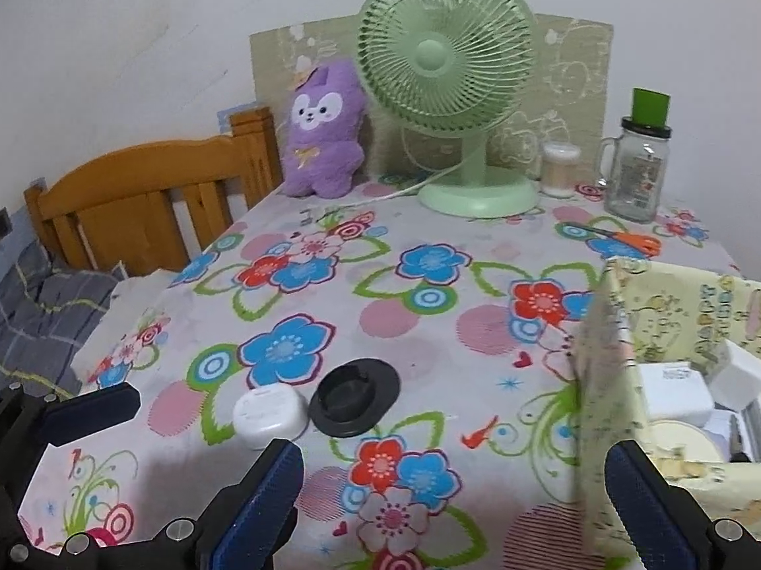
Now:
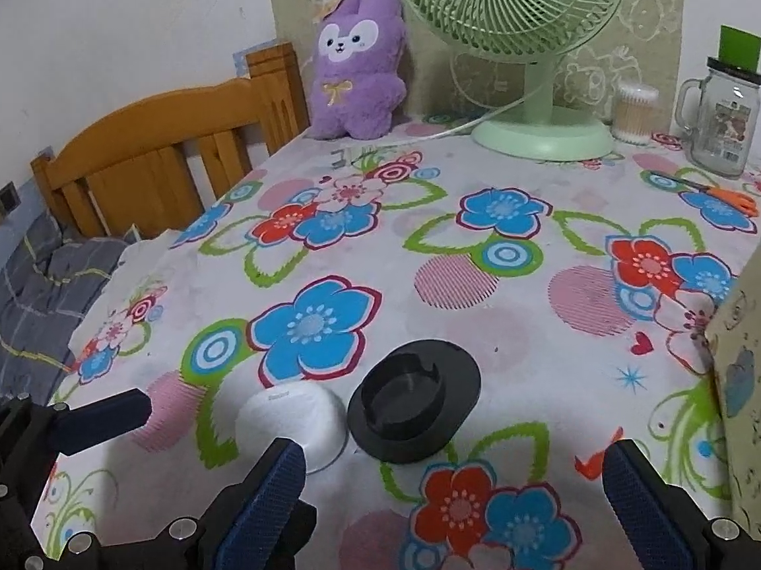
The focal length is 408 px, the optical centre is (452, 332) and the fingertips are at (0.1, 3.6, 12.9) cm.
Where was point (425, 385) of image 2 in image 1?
[362, 388]
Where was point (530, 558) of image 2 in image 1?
[425, 496]
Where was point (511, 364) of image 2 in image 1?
[423, 374]
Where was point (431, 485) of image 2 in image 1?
[363, 451]
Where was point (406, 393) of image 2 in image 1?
[349, 393]
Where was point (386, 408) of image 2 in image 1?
[335, 402]
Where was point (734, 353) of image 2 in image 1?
[584, 364]
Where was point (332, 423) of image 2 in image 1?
[298, 412]
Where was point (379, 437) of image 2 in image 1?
[330, 420]
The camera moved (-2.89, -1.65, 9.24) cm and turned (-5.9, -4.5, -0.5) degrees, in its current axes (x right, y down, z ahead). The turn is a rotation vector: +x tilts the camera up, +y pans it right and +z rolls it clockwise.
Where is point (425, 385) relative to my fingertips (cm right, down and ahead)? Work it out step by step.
In image 1: (362, 388)
Lens distortion: small
Corrected for the turn = (362, 388) rotated by (5.9, 4.5, 0.5) degrees = (395, 345)
Disparity in y = 345 − 385 = -40 px
Pixels from centre = 345 − 332 = 13 px
Depth = (focal length × move down − pixels from centre × move ahead) ÷ disparity = (408 × (-1.65) − 13 × 9.24) ÷ (-40) = (-673.2 − 120.12) ÷ (-40) = -793.32 ÷ (-40) = 19.8 cm
Right of the camera = (x − centre x) × depth ÷ focal length = (425 − 452) × 19.8 ÷ 408 = -1.3 cm
Down from the camera = (y − centre y) × depth ÷ focal length = (385 − 332) × 19.8 ÷ 408 = 2.6 cm
From the fingertips = (right, down, depth) − fingertips = (-1.3, 2.6, 19.8) − (0.1, 3.6, 12.9) = (-1.4, -1.0, 6.9) cm
Between the fingers? no
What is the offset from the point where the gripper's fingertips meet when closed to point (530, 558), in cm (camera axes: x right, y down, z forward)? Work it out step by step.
In image 1: (425, 496)
Lens distortion: too large to triangulate
Depth ≈ 14.0 cm
Right of the camera ≈ 3.0 cm
Down from the camera ≈ 8.8 cm
From the fingertips = (right, down, depth) − fingertips = (3.0, 8.8, 14.0) − (0.1, 3.6, 12.9) = (2.9, 5.2, 1.1) cm
Between the fingers? no
